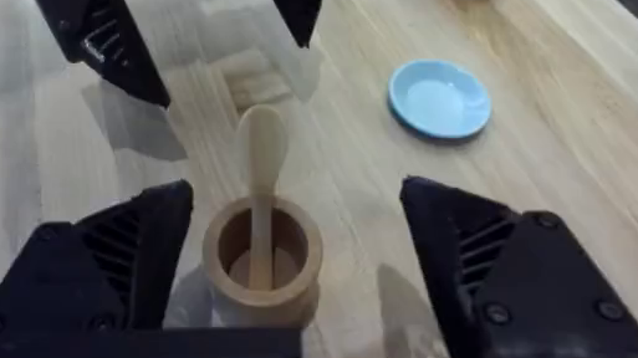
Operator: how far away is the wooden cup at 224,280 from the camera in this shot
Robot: about 21.1 cm
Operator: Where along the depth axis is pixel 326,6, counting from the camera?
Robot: about 41.1 cm
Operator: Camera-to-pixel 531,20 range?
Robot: about 43.6 cm
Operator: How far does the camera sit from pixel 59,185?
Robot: about 28.5 cm
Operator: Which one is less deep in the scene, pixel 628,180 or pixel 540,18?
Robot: pixel 628,180
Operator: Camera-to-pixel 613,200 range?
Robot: about 33.4 cm
